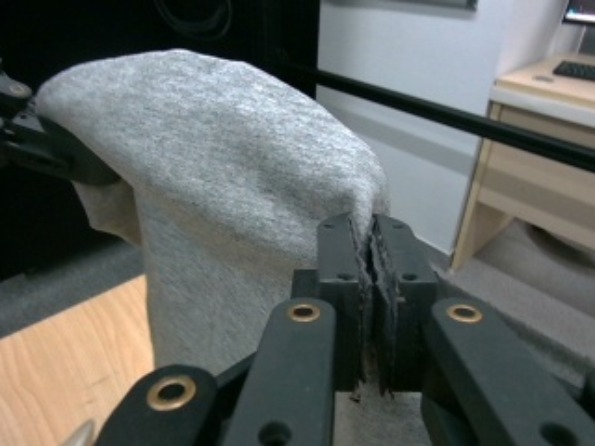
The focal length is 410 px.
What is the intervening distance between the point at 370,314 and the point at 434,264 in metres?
1.579

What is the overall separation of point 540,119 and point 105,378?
1.185 metres

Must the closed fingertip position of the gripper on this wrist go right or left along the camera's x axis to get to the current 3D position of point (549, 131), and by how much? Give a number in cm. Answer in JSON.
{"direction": "right", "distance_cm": 68.7}

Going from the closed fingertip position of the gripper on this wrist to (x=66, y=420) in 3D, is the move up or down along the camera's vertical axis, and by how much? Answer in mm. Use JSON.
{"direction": "down", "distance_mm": 209}

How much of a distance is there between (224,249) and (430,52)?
1.306 metres

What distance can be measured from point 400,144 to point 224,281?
1.406 m

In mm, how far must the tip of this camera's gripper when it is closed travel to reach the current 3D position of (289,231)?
21

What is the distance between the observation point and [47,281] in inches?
60.09

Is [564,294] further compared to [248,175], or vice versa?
[564,294]

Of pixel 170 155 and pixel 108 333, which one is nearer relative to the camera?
pixel 170 155

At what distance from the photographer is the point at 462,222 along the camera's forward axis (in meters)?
1.418

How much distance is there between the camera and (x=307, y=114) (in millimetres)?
124

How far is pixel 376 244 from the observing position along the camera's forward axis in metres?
0.099

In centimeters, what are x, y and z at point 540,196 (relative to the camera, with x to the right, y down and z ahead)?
(74.7, -8.3, 118.9)

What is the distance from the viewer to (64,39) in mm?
1125

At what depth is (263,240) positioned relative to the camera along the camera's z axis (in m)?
0.122

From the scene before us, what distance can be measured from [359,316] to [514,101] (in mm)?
1250

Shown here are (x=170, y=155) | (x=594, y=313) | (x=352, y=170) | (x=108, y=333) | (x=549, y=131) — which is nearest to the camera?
(x=352, y=170)

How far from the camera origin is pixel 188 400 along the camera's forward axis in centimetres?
5.4

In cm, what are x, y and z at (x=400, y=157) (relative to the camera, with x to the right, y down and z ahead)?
(38.9, -24.8, 149.4)

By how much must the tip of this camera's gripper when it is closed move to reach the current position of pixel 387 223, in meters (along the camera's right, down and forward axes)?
(0.007, -0.006, -0.007)

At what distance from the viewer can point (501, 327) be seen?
0.062 metres

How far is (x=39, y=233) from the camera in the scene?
141.4 centimetres

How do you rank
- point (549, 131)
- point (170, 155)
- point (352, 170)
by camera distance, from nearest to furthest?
point (352, 170)
point (170, 155)
point (549, 131)

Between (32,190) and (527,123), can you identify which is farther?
(32,190)

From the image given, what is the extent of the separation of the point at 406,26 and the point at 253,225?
1366 mm

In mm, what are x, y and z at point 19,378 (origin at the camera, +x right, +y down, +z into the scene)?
(-329, 185, 503)
